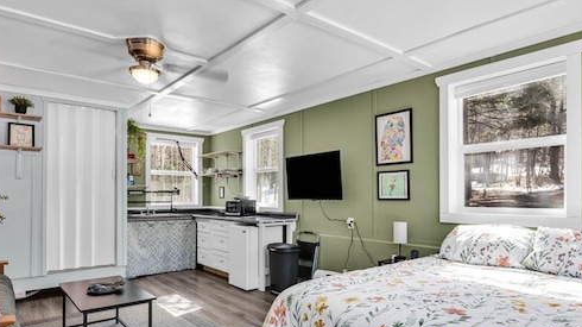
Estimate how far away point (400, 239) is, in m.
3.705
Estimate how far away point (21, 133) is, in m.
4.311
